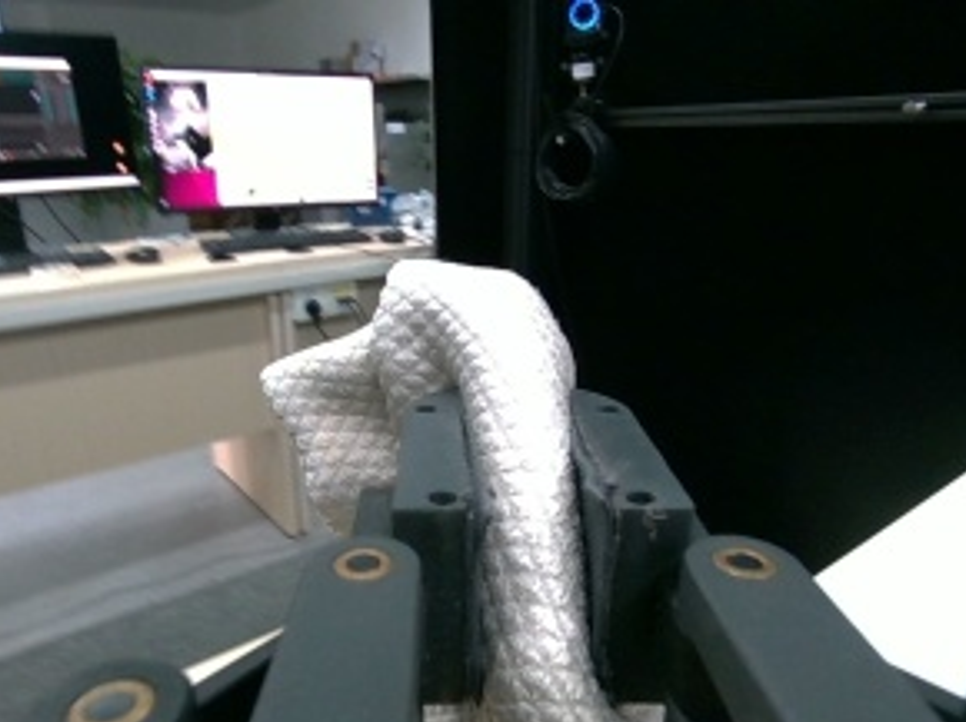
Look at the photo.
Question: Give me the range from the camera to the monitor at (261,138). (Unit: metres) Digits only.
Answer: 1.915

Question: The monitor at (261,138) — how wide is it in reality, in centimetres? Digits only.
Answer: 34.5

